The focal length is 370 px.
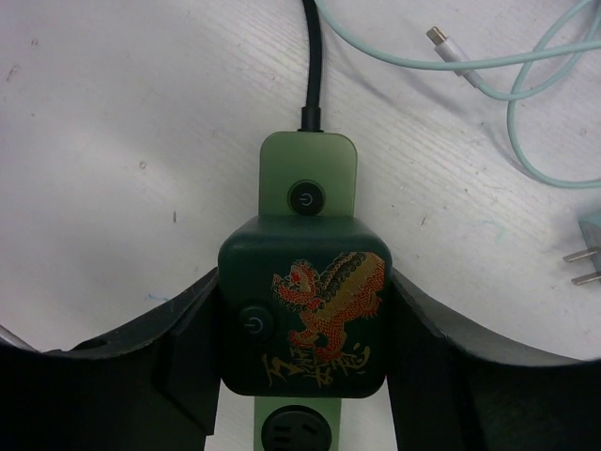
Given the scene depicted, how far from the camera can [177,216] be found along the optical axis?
0.702 ft

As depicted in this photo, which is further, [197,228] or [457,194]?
[197,228]

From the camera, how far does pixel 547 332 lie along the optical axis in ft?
0.65

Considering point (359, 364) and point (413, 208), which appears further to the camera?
point (413, 208)

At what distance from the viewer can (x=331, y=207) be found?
0.17 metres

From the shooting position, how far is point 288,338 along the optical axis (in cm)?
11.7

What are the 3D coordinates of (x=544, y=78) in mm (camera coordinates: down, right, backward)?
(-75, 116, -179)

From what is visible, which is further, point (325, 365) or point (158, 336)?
point (325, 365)

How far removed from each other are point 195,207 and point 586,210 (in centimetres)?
20.7

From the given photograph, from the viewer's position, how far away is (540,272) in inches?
7.60

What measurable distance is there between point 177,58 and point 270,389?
17.6cm

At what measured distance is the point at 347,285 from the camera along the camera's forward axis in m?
0.11

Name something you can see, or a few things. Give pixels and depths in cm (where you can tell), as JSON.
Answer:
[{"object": "black cord", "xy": [311, 66]}, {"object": "plug", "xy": [305, 318], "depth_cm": 11.6}]

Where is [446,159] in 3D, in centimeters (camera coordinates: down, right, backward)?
(-3.7, 7.2, -19.0)

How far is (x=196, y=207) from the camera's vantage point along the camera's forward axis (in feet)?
0.69

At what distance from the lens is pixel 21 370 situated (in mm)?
43

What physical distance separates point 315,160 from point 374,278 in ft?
0.24

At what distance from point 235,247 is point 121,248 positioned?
0.14 metres
